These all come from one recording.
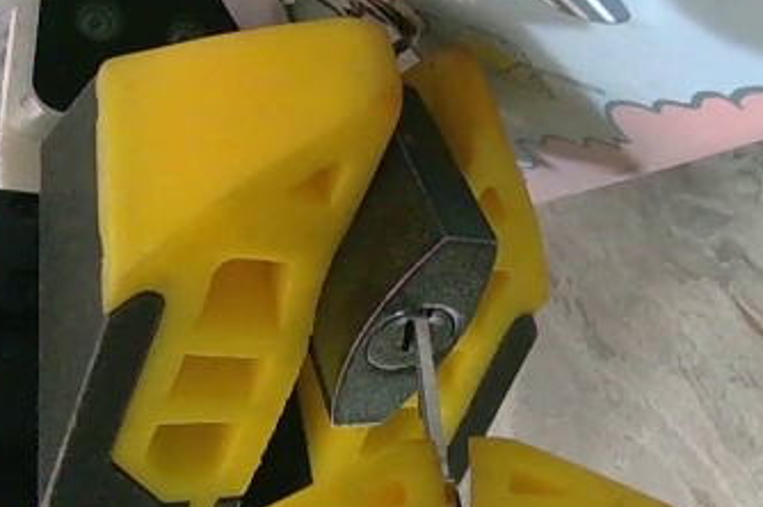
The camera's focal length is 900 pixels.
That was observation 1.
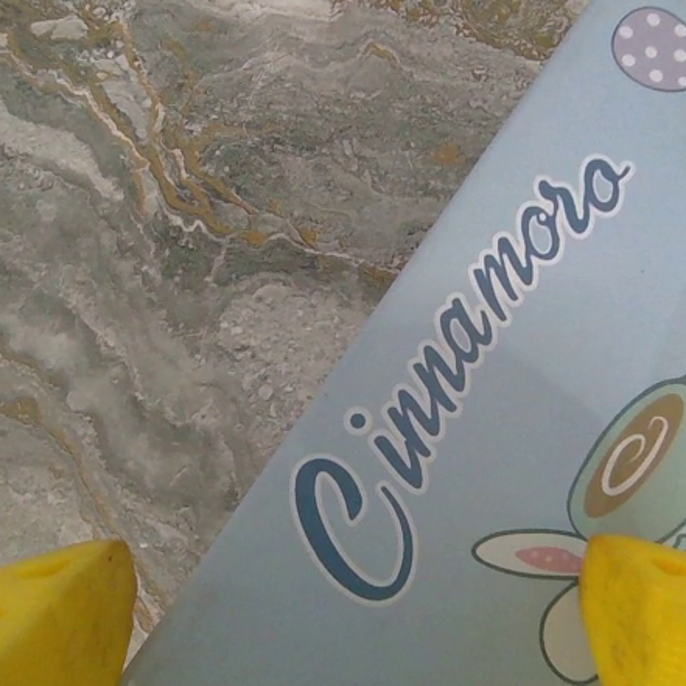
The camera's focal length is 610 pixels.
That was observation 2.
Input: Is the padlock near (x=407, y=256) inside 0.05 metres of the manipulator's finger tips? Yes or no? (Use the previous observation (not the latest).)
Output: Yes
